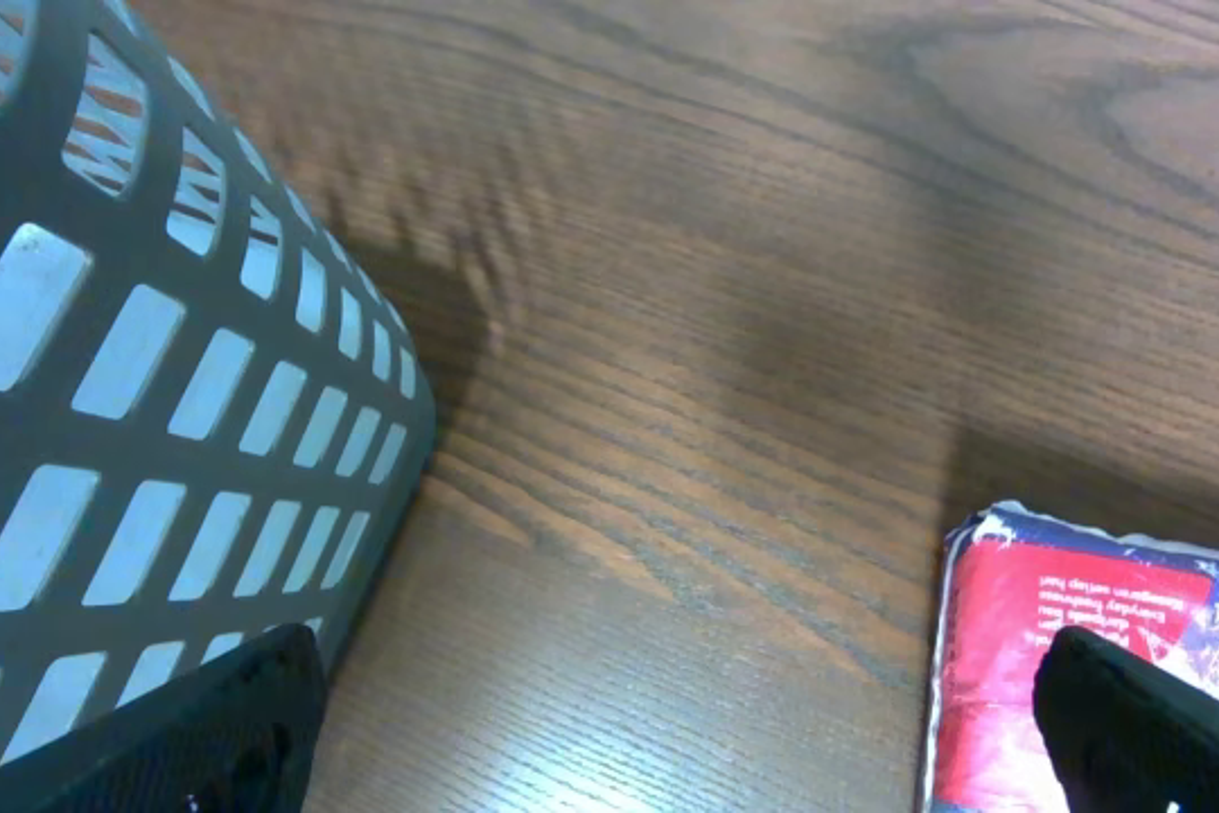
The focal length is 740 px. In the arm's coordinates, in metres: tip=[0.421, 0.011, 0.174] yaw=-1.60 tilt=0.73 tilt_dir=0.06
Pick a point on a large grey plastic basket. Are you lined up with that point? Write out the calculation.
Large grey plastic basket: pixel (193, 396)
Where the gripper would land, going straight down: (713, 631)
Gap right in the picture: about -0.103 m
Gap up in the picture: about 0.049 m
Picture right, in the arm's axes = (cos(yaw), sin(yaw)) = (cos(-1.60), sin(-1.60)) = (-0.029, -1.000)
Picture up, in the arm's axes = (-sin(yaw), cos(yaw)) = (1.000, -0.029)
Move = gap right * picture right + gap up * picture up = -0.103 * (-0.029, -1.000) + 0.049 * (1.000, -0.029) = (0.052, 0.102) m
New position = tip + move = (0.421, 0.011) + (0.052, 0.102) = (0.473, 0.113) m
Distance to move = sqrt(0.052^2 + 0.102^2) = 0.114 m
Lined up (within 0.02 m)? 0.114 >= 0.02, so no
